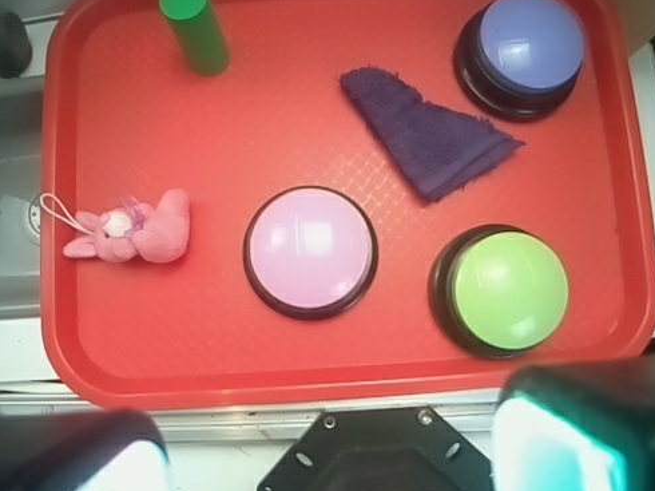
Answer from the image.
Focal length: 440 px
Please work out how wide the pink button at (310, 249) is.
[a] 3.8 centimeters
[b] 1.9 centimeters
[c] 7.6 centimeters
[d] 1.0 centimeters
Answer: c
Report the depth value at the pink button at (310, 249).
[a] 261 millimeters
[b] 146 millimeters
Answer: a
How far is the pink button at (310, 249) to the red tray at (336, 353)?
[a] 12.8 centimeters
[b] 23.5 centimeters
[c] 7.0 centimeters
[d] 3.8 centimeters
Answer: c
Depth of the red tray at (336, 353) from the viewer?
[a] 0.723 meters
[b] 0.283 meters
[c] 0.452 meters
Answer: b
